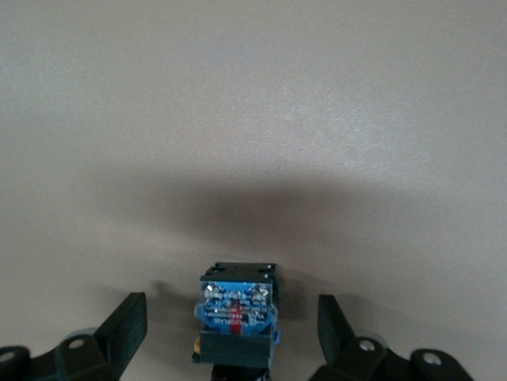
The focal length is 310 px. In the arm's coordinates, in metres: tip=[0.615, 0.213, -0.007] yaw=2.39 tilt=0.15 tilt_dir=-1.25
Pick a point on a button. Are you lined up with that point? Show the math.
Button: at (236, 310)
Where the gripper would land: (235, 303)
Gap right in the picture ≈ 0.007 m
Gap up in the picture ≈ 0.012 m (as if seen from straight overhead; perspective puts the point's pixel below the landing spot)
Picture right, in the arm's axes = (cos(yaw), sin(yaw)) = (cos(2.39), sin(2.39)) = (-0.731, 0.683)
Picture up, in the arm's axes = (-sin(yaw), cos(yaw)) = (-0.683, -0.731)
Move = gap right × picture right + gap up × picture up = 0.007 × (-0.731, 0.683) + 0.012 × (-0.683, -0.731) = (-0.013, -0.004) m
New position = tip + move = (0.615, 0.213) + (-0.013, -0.004) = (0.602, 0.209) m
Length of the move = √((-0.013)² + (-0.004)²) = 0.014 m
Lined up (within 0.02 m)? 0.014 < 0.02, so yes
